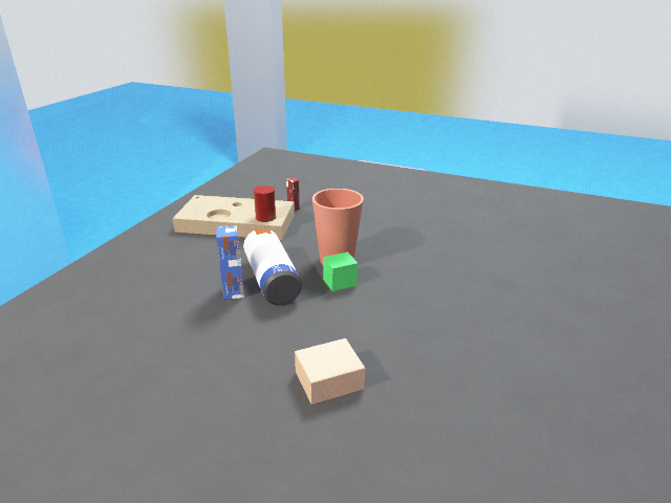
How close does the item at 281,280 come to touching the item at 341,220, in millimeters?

52 millimeters.

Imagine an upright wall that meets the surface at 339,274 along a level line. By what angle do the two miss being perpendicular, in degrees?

90 deg.

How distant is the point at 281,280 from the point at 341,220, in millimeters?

124 millimeters.

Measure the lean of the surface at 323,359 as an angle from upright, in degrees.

90 deg.

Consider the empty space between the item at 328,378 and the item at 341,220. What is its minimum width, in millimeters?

193 millimeters.

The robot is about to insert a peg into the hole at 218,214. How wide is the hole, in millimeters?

41 millimeters.

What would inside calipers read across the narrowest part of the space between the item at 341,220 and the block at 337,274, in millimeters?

12 millimeters.

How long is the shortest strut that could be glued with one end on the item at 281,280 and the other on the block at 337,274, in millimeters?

44 millimeters.

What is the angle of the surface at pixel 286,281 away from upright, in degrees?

0 deg.

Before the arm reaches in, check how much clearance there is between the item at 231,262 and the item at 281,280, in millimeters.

15 millimeters.

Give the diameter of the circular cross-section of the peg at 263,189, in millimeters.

34 millimeters.

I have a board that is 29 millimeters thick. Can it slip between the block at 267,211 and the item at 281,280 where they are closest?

Yep.

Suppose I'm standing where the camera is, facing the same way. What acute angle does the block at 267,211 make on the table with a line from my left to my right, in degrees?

8 deg.

